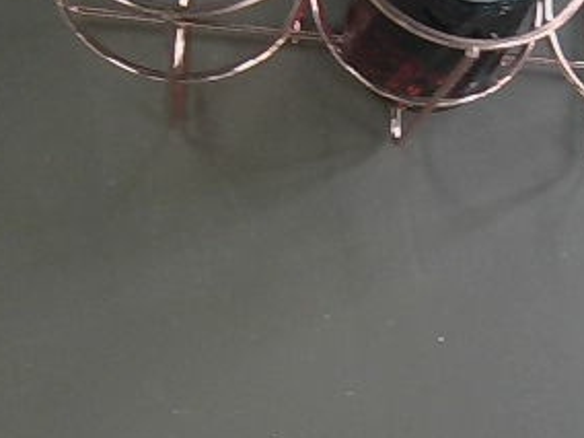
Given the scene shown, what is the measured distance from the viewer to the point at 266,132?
387 millimetres

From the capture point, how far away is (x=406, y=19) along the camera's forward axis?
27.8cm

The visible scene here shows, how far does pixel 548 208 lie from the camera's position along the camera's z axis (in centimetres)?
39.4

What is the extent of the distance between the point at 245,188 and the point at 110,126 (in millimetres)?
56

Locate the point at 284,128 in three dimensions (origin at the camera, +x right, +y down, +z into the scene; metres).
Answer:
(-0.003, -0.036, 0.389)

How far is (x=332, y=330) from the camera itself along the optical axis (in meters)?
0.375

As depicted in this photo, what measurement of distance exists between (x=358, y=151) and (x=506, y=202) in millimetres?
66

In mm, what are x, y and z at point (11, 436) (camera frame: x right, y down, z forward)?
(-98, 77, 357)

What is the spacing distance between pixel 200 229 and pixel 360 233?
2.46 inches

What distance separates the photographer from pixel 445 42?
278mm

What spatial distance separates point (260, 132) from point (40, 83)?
0.276 ft

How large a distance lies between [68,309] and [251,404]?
7.6cm

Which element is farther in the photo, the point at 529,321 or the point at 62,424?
the point at 529,321

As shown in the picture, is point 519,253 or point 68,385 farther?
point 519,253

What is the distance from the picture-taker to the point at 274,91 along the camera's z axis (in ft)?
1.283

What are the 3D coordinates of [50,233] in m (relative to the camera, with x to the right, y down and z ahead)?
(-0.088, 0.005, 0.371)

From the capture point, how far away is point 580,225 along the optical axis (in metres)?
0.395

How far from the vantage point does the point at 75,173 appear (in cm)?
37.7

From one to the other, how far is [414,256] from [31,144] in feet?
0.498

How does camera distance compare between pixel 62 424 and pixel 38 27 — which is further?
pixel 38 27

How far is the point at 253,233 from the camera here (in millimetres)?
379
